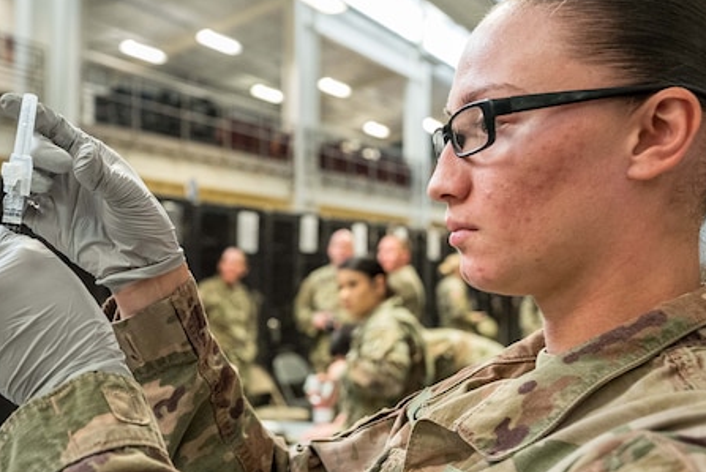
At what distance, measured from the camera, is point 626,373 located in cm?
80

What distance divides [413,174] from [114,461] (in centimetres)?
1447

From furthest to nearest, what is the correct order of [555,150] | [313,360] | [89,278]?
1. [313,360]
2. [89,278]
3. [555,150]

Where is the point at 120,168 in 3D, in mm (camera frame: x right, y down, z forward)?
(-269, -78, 1018)

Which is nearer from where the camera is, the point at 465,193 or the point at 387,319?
the point at 465,193

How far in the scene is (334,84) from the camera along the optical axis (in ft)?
45.6

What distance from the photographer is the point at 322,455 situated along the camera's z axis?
3.63ft

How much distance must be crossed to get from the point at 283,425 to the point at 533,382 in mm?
3471

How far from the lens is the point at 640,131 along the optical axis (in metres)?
0.82

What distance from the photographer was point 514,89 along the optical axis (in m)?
0.84

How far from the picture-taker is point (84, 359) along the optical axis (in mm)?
823

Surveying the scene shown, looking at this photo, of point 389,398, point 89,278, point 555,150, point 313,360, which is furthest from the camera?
point 313,360

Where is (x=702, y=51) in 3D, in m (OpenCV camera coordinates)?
(0.33, -0.17, 0.85)

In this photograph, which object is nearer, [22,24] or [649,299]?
[649,299]

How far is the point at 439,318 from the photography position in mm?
9335

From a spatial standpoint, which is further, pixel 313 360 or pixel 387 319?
pixel 313 360

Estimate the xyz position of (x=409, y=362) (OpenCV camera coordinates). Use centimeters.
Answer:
(23, 51, 352)

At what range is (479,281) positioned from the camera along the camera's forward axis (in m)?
0.88

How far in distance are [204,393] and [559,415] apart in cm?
47

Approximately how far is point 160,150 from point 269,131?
493cm

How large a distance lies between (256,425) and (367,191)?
12.6 metres

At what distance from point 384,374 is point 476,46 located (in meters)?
2.65

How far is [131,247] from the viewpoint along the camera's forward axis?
104 cm
